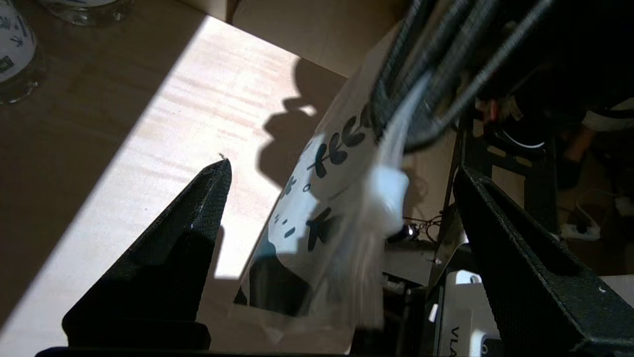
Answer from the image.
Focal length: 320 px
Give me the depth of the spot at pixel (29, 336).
It's about 17.3cm away.
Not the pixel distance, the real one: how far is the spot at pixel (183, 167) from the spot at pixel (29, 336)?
Roughly 12.6cm in a straight line.
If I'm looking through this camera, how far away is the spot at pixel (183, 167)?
It's about 23.2cm away.
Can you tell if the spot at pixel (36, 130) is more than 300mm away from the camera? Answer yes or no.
no
